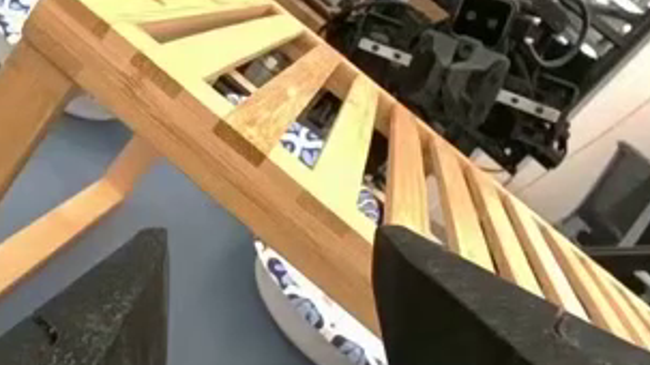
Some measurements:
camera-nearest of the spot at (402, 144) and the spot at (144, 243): The spot at (144, 243)
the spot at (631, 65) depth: 3815 mm
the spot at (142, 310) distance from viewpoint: 79 mm
